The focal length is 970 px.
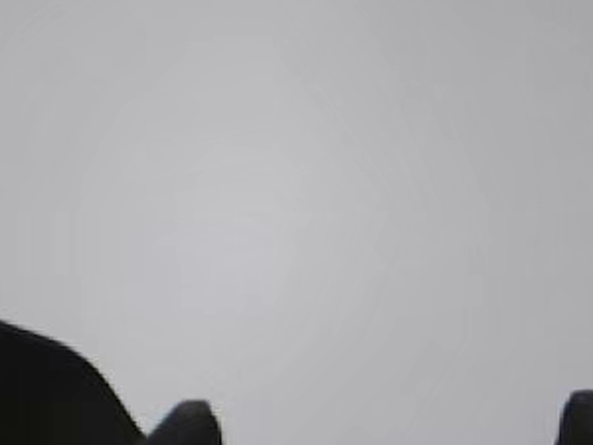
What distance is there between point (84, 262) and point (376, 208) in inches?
3.92

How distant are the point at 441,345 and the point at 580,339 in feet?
0.149

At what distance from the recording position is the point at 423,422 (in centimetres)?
30.4

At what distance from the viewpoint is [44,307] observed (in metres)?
0.331

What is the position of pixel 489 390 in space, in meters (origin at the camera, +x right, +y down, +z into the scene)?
(0.062, 0.054, 0.305)

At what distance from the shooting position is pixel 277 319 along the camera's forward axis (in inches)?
12.62

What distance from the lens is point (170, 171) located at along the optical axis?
343 mm

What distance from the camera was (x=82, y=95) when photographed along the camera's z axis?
1.171 feet

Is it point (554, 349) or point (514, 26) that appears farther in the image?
point (514, 26)

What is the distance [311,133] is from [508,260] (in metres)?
0.082

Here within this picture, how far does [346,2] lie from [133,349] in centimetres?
14.6

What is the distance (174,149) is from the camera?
34.6 cm

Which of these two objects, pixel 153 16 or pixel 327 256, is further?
pixel 153 16

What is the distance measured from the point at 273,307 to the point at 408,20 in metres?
0.118

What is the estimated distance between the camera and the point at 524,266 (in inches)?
12.54

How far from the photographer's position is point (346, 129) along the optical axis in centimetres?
34.3

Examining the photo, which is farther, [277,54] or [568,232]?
[277,54]

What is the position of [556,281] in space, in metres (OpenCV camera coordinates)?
(0.086, 0.020, 0.316)

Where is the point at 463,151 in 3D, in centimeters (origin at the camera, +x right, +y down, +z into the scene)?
(5.8, -2.5, 33.6)

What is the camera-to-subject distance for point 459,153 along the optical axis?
335 mm
